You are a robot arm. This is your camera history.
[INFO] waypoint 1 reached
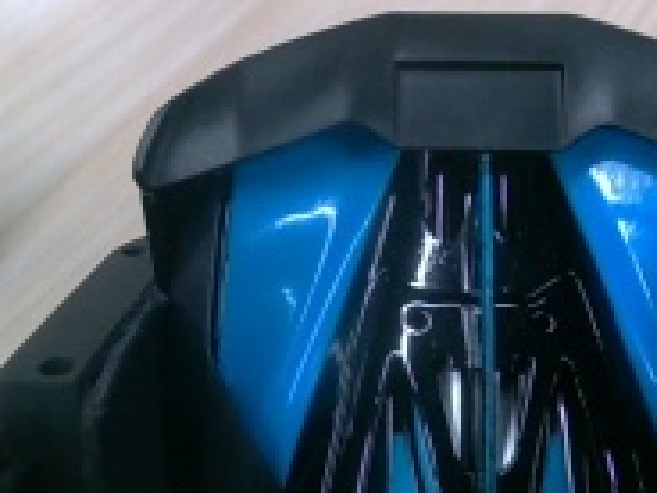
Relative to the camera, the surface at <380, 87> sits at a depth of 7 cm.
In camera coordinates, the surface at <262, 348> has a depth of 8 cm.
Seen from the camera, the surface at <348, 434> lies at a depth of 8 cm.
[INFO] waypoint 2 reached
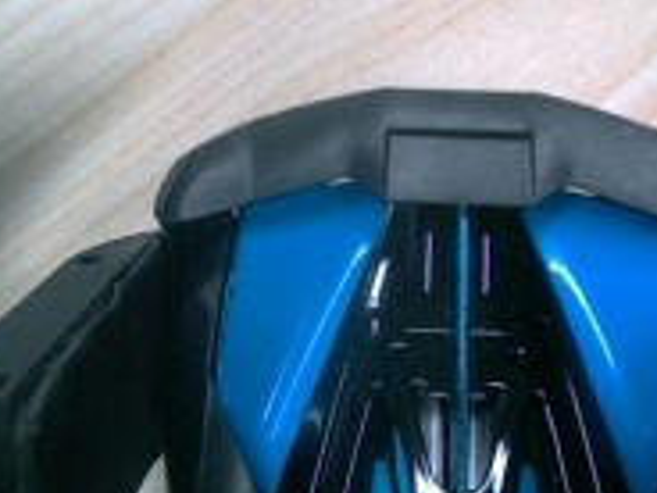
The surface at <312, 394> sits 7 cm from the camera.
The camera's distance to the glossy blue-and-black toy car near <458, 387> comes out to 7 cm.
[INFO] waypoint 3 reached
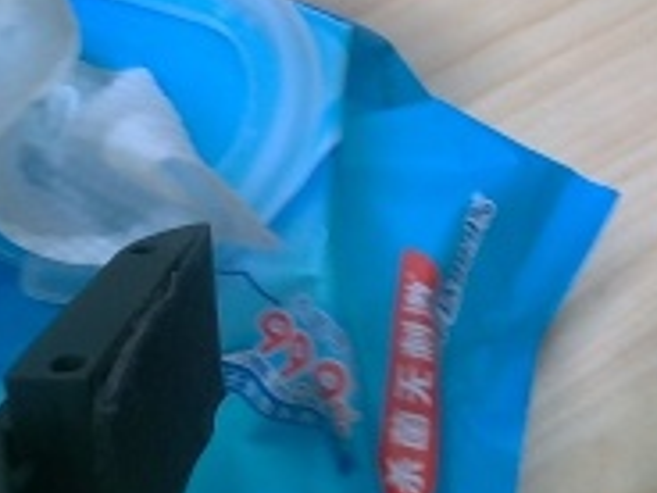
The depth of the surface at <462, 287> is 15 cm.
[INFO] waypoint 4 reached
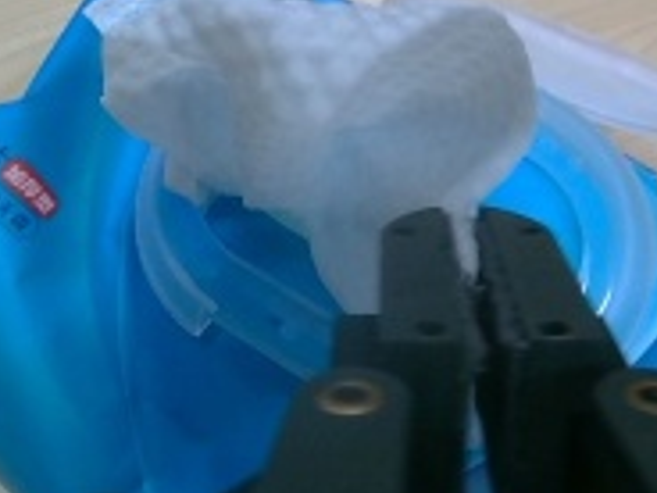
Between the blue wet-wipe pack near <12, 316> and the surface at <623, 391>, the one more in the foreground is the surface at <623, 391>.
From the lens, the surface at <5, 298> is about 14 cm away.
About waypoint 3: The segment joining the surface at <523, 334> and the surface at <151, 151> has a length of 8 cm.
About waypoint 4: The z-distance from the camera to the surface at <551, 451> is 8 cm.
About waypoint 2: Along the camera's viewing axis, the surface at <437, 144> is 8 cm out.
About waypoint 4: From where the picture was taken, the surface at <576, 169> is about 14 cm away.
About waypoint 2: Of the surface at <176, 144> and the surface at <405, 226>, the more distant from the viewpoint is the surface at <176, 144>.
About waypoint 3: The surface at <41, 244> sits 13 cm from the camera.
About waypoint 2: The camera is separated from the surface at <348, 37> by 13 cm.
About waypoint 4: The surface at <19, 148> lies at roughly 15 cm from the camera.
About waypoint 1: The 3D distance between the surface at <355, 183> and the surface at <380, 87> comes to 1 cm.
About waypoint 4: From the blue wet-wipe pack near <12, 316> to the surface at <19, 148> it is 3 cm.
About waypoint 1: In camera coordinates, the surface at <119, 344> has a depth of 7 cm.
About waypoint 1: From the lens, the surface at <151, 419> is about 8 cm away.
